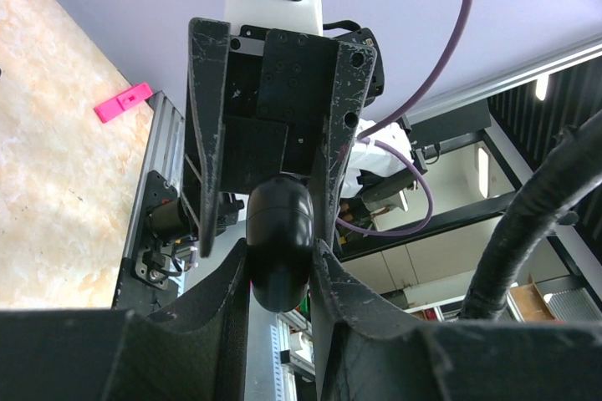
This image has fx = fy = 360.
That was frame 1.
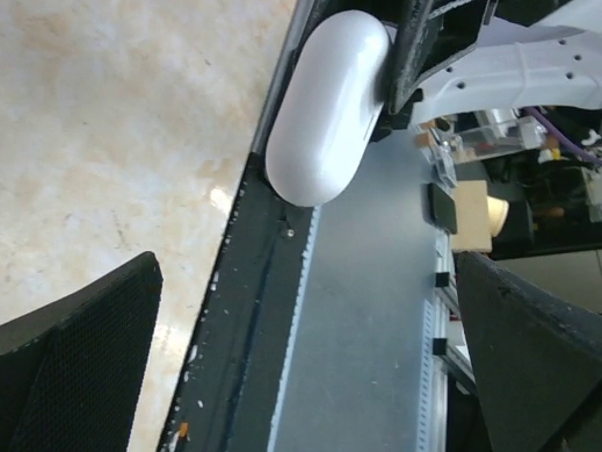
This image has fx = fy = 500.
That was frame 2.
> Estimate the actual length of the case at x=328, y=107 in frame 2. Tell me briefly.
Maybe 0.067 m.
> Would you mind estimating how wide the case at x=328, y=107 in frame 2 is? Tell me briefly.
About 0.033 m.
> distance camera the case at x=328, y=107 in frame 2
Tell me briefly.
0.155 m from the camera.
